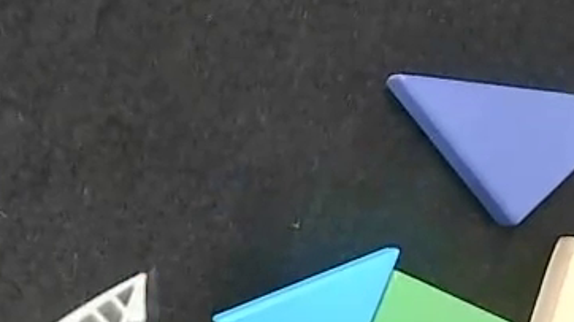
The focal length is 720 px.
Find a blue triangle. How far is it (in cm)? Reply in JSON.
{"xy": [512, 140], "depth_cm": 17.5}
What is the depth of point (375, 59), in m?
0.179
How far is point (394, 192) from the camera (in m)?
0.178
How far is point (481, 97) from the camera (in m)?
0.175
